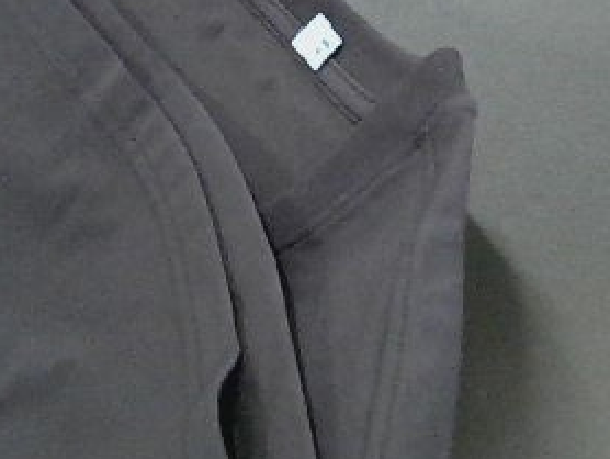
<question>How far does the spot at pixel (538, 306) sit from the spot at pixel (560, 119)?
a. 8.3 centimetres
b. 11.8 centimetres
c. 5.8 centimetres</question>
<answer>c</answer>
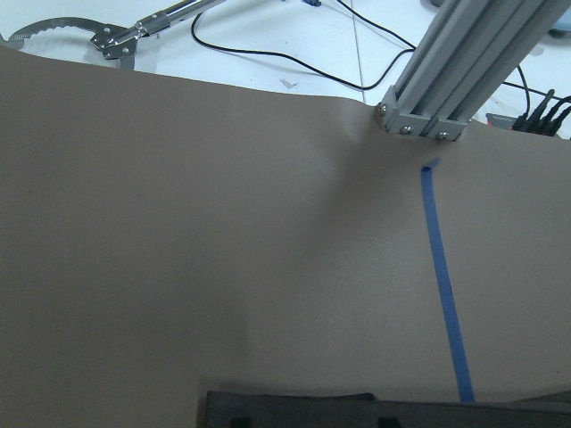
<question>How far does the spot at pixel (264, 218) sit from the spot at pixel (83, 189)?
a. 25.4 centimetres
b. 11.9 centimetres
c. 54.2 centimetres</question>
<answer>b</answer>
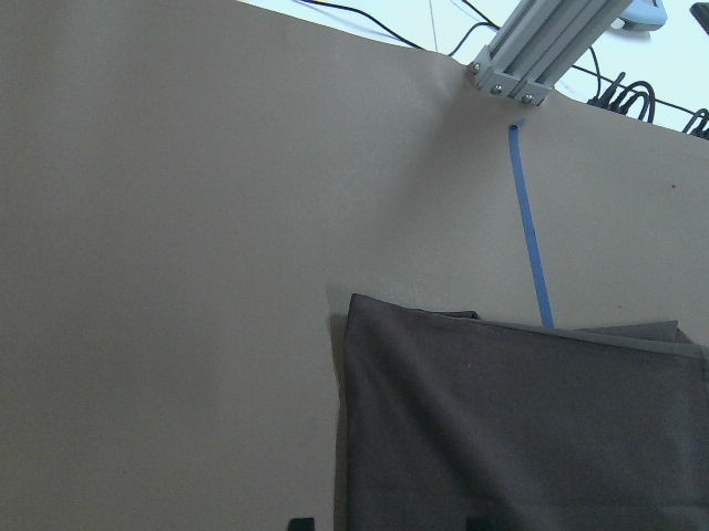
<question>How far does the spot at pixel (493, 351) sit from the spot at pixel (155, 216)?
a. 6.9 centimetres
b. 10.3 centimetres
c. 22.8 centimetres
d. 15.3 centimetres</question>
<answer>c</answer>
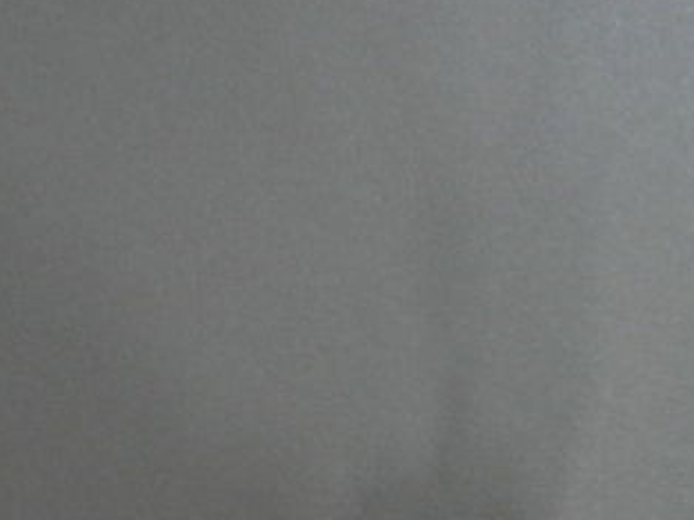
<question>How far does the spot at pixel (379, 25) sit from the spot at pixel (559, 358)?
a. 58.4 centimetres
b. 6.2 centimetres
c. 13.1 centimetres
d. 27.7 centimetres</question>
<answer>b</answer>
